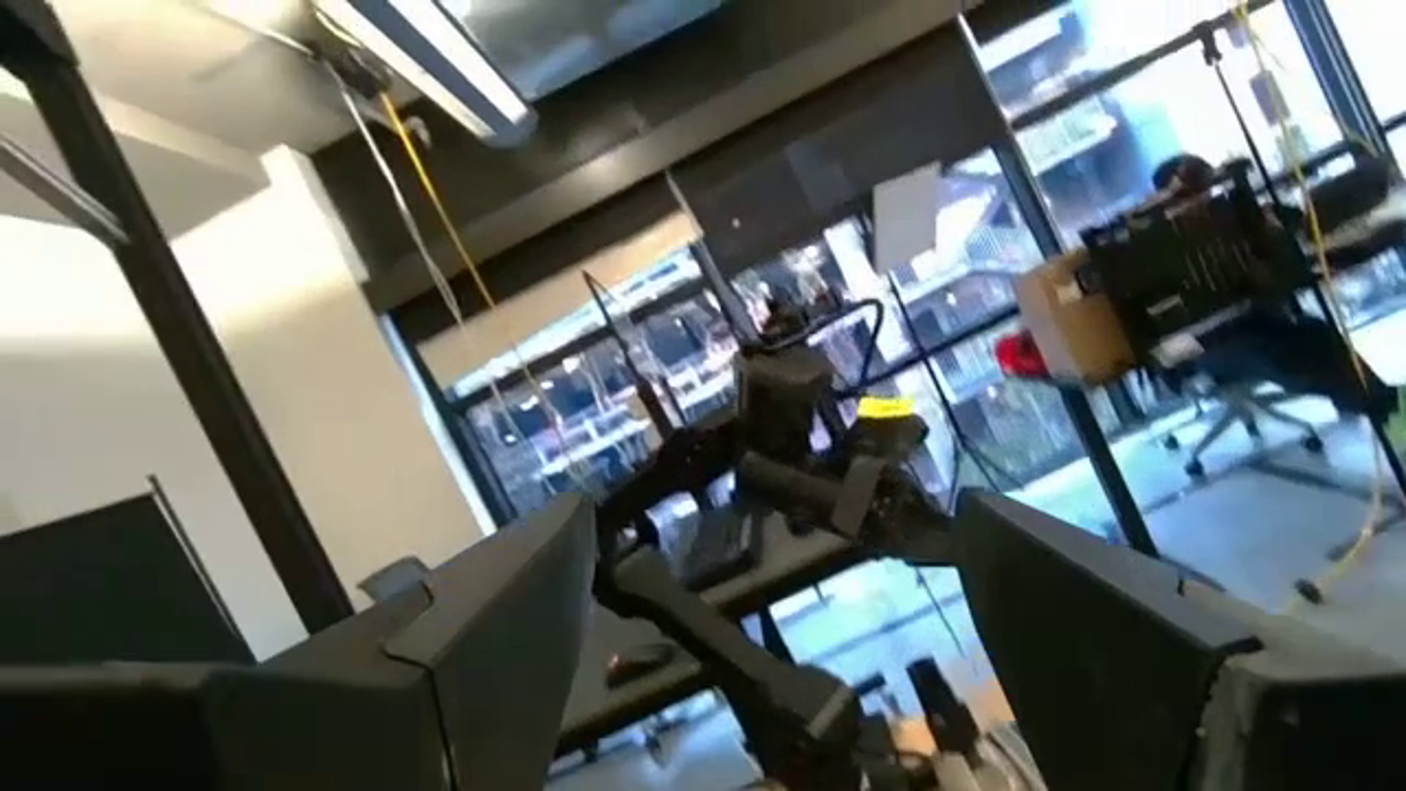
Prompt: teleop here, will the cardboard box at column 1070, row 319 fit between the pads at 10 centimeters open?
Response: No.

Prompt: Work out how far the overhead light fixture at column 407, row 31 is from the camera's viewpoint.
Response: ~174.6 centimeters.

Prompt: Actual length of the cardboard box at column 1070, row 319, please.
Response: ~40.5 centimeters.

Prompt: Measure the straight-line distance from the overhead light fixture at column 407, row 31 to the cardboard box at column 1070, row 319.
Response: ~202.1 centimeters.

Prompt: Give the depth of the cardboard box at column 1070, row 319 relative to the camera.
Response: ~218.7 centimeters.

